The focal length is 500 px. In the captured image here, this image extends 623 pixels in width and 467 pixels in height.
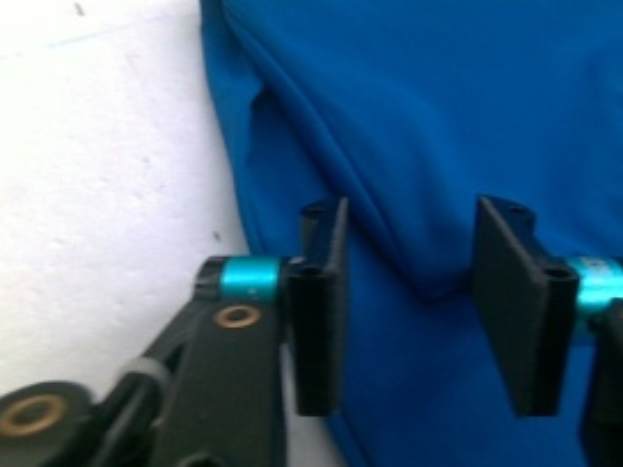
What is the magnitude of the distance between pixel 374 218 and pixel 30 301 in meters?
0.074

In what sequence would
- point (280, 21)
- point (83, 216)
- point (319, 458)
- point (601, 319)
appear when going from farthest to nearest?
point (280, 21) → point (83, 216) → point (319, 458) → point (601, 319)

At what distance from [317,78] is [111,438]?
3.96 inches

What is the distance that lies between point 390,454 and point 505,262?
0.042 m

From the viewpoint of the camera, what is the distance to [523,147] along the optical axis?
0.137 m

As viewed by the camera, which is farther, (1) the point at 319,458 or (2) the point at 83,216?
(2) the point at 83,216

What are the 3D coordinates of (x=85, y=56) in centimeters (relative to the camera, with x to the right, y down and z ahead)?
(-6.3, -5.0, 14.6)

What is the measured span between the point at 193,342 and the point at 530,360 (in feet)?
0.163

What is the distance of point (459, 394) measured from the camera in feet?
0.313

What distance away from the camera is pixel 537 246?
3.16 inches

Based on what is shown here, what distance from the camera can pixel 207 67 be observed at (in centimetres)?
14.1

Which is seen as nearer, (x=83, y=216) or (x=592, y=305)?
(x=592, y=305)

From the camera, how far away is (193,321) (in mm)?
75

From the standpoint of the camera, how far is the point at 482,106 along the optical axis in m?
0.145

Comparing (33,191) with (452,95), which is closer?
(33,191)

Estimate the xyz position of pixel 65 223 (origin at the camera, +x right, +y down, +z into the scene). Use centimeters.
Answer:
(-5.6, -0.2, 12.0)

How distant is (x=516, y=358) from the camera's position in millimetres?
78

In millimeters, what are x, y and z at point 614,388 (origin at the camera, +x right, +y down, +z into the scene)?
(41, 21, 63)

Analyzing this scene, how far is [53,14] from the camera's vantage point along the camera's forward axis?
15.3cm

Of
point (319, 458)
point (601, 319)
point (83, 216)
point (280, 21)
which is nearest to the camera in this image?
point (601, 319)

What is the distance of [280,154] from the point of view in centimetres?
12.4
